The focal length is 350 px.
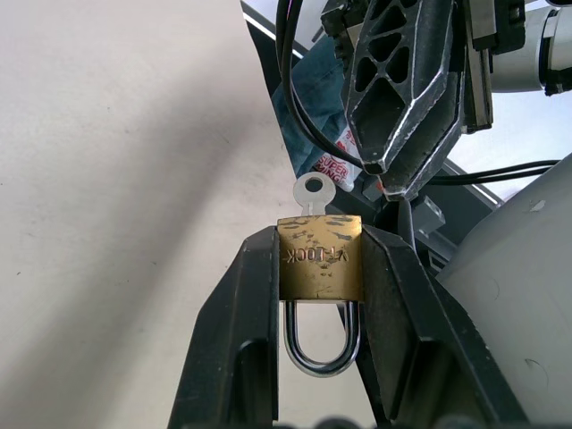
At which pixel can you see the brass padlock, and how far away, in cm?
(319, 257), 9.1 cm

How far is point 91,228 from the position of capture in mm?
190

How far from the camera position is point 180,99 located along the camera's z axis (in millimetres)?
293

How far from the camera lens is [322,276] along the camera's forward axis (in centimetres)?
9.1

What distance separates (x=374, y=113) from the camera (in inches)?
3.60

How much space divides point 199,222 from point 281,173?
0.374ft

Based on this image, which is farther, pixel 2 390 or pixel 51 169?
pixel 51 169

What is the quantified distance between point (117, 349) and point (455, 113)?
175mm

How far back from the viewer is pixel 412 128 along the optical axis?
0.292 feet

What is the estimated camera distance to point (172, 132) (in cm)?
26.7

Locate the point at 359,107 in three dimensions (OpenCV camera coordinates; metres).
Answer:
(0.019, -0.028, 0.093)

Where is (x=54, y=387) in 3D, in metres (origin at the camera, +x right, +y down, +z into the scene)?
(-0.098, 0.072, 0.146)

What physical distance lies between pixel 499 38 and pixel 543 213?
19.6 centimetres

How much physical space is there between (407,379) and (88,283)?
0.164m

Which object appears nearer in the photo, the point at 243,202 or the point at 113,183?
the point at 113,183

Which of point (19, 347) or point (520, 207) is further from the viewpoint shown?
point (520, 207)

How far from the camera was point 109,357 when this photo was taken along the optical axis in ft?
0.534

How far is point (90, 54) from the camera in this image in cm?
25.5
